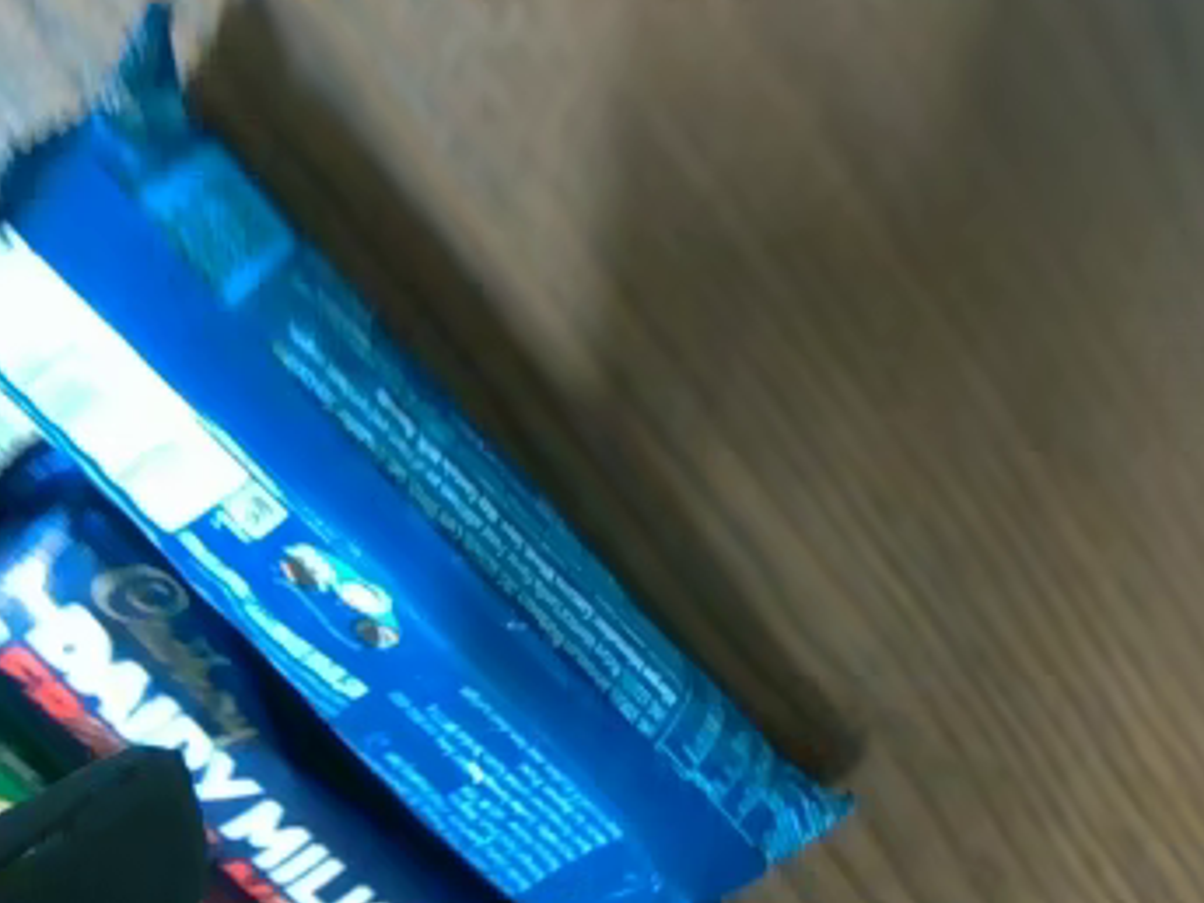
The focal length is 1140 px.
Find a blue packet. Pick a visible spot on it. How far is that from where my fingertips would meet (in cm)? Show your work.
Where the fingertips would meet: at (704, 813), depth ≈ 9.5 cm
Blue packet: at (166, 327), depth ≈ 14.2 cm
Ahead = object depth − fingertip depth = 14.2 − 9.5 = 4.7 cm
Right of the fingertips ≈ -6.8 cm
Down from the fingertips ≈ -4.4 cm
Total distance = √(ahead² + right² + down²) = √(4.7² + (-6.8)² + (-4.4)²) = 9.4 cm
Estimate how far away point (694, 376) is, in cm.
20.5
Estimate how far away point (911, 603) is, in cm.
22.8
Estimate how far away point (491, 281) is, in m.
0.19
